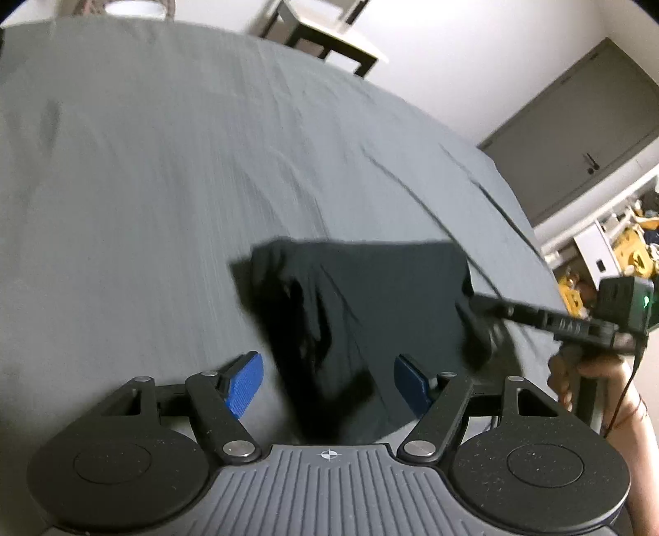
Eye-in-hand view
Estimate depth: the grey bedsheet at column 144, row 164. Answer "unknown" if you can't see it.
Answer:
Approximately 4.9 inches.
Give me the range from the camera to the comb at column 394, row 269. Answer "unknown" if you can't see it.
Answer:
unknown
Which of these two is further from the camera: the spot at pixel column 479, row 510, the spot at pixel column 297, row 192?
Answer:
The spot at pixel column 297, row 192.
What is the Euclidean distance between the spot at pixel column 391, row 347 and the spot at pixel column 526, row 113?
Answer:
Approximately 105.3 inches.
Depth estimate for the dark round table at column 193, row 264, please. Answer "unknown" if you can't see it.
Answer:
unknown
